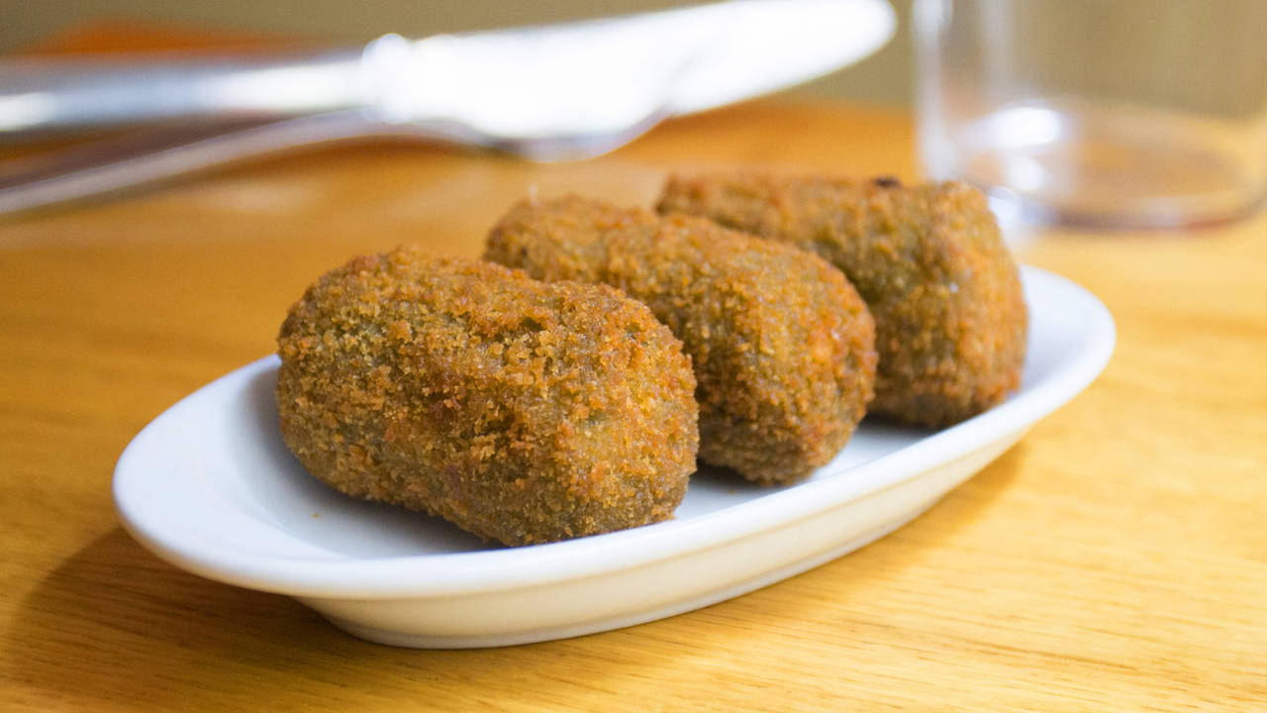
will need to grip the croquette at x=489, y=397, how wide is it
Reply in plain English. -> Close to 1.5 inches.
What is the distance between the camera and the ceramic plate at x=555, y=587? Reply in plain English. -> Somewhere near 10.2 inches.
